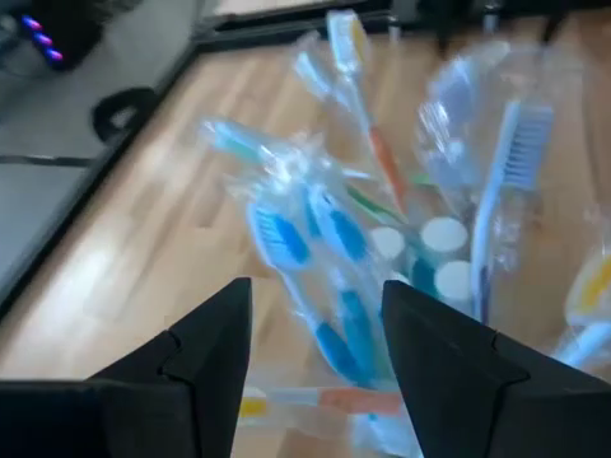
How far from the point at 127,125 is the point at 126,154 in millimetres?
44

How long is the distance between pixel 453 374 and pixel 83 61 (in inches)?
149.70

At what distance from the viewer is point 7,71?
3.28 meters

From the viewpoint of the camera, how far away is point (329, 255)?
0.16 metres

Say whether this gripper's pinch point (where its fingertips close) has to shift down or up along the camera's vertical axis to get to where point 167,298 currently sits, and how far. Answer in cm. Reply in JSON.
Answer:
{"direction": "down", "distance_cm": 4.2}

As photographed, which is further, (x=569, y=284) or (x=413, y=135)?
(x=413, y=135)

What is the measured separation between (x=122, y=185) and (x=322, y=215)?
0.41 metres

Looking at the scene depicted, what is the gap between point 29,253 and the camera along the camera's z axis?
42.5 cm

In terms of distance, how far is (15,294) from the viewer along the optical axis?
0.40m

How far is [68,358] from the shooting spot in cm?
34.6

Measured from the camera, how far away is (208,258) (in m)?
0.38

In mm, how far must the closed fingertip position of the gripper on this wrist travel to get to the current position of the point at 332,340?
81

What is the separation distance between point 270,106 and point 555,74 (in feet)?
0.98

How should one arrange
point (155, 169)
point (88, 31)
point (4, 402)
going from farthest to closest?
point (88, 31), point (155, 169), point (4, 402)

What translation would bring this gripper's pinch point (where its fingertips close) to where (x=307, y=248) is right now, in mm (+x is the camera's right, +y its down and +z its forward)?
(-2, -13, 44)

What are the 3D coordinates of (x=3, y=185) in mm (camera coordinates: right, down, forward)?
(-1785, -260, 2301)

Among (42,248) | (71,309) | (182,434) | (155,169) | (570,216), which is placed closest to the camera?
(182,434)

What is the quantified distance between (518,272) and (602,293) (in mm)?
209

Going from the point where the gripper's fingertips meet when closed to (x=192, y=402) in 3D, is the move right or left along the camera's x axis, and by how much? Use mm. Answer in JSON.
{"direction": "left", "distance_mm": 19}

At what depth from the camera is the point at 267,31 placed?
599mm

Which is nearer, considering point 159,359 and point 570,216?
point 159,359

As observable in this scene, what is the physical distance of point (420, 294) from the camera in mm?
97

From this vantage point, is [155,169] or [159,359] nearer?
[159,359]

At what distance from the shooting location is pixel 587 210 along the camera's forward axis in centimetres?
31.4

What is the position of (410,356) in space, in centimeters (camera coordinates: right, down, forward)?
(2.2, 2.7, 8.8)

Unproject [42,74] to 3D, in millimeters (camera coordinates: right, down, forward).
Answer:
(-2146, -1264, 3210)

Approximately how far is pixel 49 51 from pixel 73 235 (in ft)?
11.12
